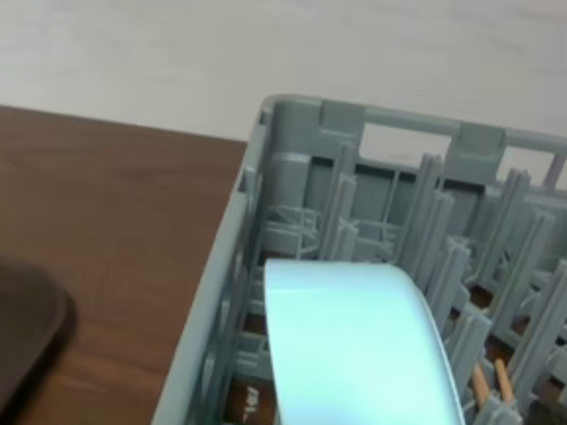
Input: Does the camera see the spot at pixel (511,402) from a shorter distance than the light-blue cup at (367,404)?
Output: No
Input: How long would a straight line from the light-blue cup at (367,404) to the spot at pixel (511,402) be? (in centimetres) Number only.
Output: 18.6
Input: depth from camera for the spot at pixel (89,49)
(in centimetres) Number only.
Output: 58.7
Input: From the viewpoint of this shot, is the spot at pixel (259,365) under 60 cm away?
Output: Yes
